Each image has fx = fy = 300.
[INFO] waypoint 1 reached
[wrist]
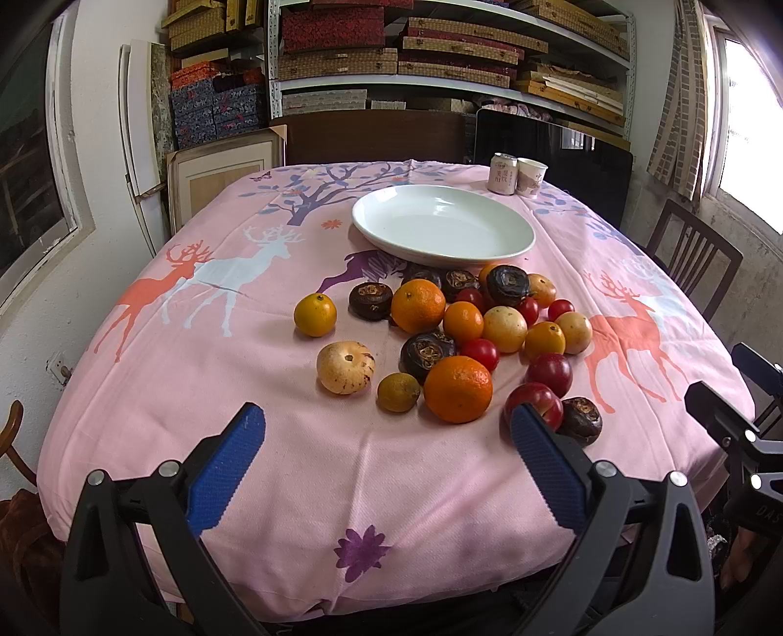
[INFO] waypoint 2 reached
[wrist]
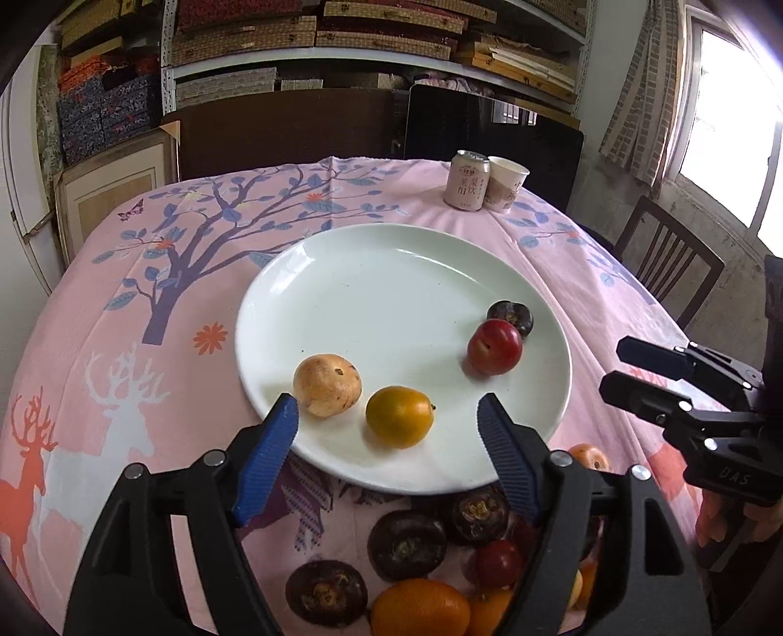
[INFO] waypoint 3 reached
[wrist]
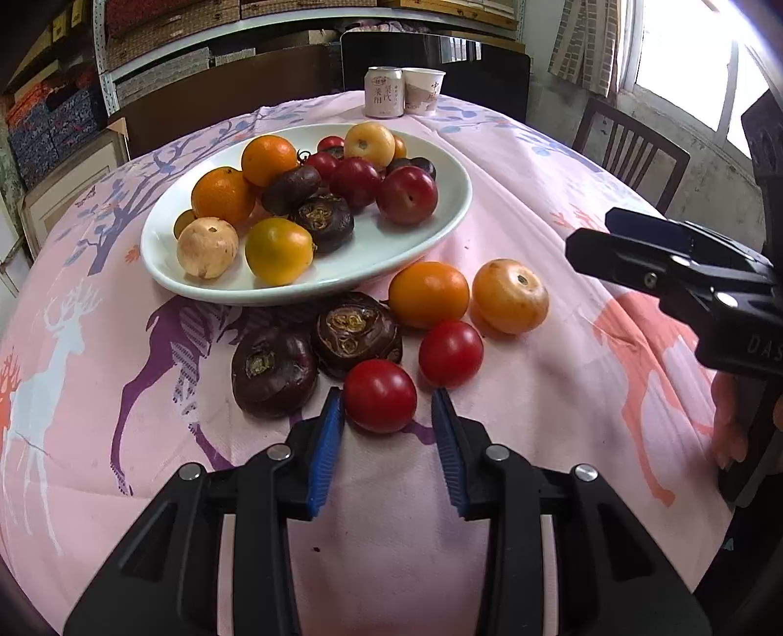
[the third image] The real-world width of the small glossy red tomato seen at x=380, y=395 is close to 2.9cm.
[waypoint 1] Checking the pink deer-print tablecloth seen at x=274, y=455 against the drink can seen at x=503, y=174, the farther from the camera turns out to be the drink can.
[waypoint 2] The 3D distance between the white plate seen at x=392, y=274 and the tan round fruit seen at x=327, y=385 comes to 15.8cm.
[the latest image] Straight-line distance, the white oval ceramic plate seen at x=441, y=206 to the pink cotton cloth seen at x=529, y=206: 9.9cm.
